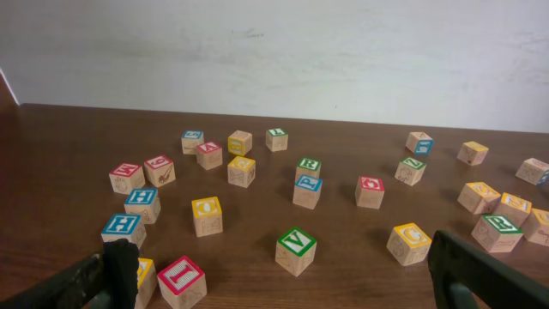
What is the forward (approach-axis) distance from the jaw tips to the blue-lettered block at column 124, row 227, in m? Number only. 0.155
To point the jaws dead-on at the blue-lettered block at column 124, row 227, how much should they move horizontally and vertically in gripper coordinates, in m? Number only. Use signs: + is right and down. (-0.157, 0.123)
